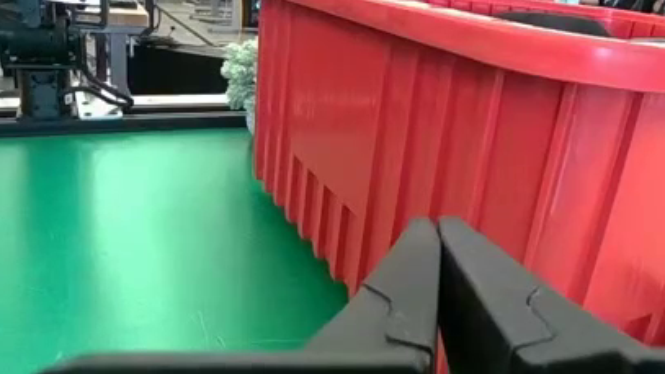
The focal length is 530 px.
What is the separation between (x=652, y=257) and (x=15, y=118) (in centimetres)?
72.6

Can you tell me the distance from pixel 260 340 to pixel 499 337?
30.5cm

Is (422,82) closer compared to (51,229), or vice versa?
(422,82)

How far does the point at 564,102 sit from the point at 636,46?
0.101ft

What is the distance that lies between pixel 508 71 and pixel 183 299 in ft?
0.922

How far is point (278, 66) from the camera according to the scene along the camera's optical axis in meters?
0.442

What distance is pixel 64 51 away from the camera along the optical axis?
25.58 inches

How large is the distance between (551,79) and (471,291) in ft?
0.472

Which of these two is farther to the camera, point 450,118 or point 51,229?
point 51,229

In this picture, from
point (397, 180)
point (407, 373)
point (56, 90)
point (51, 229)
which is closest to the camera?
point (407, 373)

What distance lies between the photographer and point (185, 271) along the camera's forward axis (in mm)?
417

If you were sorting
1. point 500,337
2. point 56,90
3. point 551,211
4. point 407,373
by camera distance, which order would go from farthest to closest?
point 56,90
point 551,211
point 500,337
point 407,373

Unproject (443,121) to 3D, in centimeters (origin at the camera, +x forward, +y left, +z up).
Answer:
(24.3, -5.2, 3.1)

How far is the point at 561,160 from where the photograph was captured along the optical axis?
7.64 inches

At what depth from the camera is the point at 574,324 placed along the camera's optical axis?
0.200 ft

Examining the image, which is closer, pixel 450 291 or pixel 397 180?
pixel 450 291

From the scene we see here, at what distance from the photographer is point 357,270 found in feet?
1.112

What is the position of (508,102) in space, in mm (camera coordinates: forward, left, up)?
(209, -72, 35)

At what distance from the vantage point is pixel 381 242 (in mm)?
310

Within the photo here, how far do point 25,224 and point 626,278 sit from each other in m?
0.455

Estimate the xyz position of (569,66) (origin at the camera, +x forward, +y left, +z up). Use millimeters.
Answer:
(178, -84, 43)

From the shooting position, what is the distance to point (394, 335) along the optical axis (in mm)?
61

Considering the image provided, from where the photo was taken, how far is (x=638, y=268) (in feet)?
0.780
